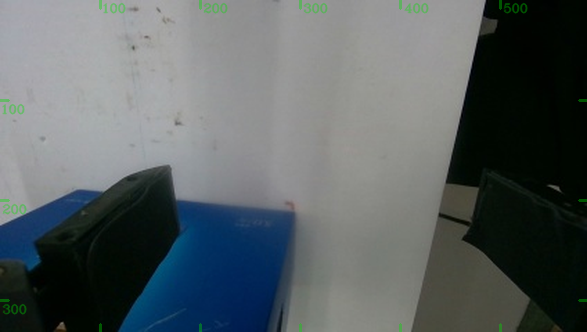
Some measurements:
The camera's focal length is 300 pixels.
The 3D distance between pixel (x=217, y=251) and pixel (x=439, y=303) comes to 123 cm.
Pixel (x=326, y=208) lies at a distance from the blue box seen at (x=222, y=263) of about 12 cm.
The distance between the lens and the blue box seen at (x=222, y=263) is 23 cm.
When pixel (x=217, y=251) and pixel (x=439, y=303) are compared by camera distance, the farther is pixel (x=439, y=303).
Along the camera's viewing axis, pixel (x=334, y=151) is 28 cm out.
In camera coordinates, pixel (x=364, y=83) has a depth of 26 cm.
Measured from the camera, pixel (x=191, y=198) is 32 cm away.
